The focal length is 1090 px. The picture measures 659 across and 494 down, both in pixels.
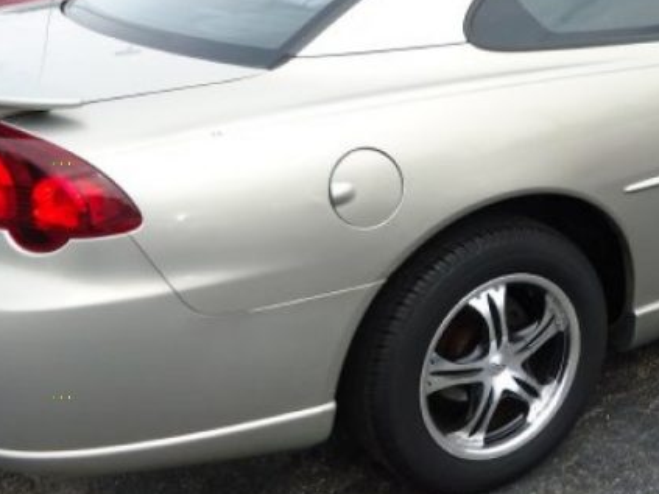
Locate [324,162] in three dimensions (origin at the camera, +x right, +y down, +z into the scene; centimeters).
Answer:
(-1, -17, 217)

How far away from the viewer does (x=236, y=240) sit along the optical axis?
212 cm

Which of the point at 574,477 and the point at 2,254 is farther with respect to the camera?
the point at 574,477

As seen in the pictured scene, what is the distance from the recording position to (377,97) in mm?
2254

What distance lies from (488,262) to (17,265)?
0.94 meters

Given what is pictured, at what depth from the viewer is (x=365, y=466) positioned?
9.07ft

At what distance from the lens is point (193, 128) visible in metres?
2.16

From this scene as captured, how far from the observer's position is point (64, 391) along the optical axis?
2150 millimetres

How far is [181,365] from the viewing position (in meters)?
2.17

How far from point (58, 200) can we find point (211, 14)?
0.77m

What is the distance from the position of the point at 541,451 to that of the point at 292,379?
706 millimetres

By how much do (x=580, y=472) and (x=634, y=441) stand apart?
0.19 meters

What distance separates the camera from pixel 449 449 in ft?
8.17

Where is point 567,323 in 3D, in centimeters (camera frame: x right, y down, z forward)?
(57, 18, 257)

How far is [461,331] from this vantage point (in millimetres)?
2492

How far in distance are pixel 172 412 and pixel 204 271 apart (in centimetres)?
30

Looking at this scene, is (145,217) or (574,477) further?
(574,477)

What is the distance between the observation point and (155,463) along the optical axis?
2.26 metres

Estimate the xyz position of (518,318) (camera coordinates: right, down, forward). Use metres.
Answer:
(0.45, 0.17, 2.57)

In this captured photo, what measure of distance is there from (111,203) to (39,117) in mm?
259
